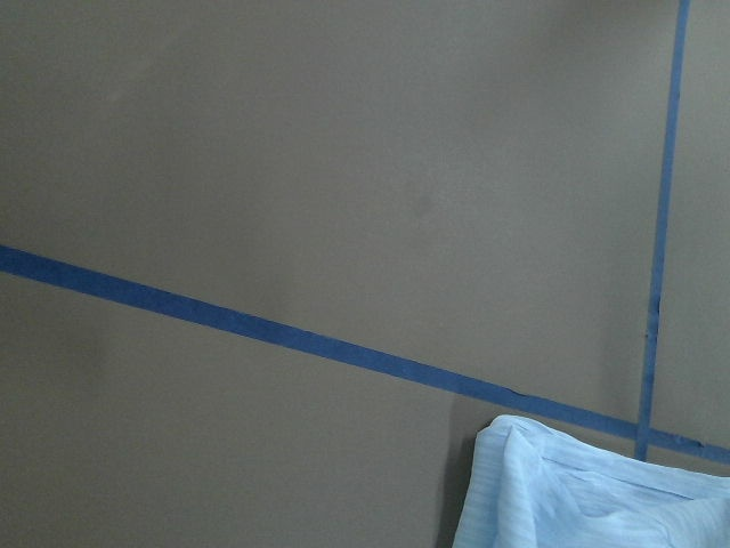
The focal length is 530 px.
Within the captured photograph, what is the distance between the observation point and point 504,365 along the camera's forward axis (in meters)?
0.290

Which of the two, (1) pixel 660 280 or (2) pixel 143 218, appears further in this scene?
(1) pixel 660 280

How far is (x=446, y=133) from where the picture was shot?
0.296 m

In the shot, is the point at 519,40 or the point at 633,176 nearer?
the point at 519,40

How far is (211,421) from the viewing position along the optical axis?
22.9cm

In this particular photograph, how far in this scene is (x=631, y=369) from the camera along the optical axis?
0.326 meters

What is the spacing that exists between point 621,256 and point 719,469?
6.12 inches

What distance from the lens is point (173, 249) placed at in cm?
23.2

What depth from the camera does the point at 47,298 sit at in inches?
8.33

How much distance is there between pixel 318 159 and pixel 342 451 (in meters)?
0.142

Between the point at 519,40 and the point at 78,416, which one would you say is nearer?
the point at 78,416

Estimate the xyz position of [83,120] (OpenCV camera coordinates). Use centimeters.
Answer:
(-12.0, -6.7, 22.5)

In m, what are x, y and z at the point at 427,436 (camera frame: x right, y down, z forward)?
(0.031, 0.080, 0.267)

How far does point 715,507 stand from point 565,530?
116mm

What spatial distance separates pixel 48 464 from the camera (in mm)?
204

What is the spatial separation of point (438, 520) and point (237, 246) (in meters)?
0.166

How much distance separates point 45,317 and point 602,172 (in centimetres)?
31.7

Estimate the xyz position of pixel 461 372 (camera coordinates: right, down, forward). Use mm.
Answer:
(50, 50, 279)

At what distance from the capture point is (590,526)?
0.263 metres

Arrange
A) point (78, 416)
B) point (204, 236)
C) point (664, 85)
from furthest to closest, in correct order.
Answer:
point (664, 85) → point (204, 236) → point (78, 416)

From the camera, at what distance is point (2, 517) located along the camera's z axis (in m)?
0.196

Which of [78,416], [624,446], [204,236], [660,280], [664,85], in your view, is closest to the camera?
[78,416]

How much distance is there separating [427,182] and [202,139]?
117 mm
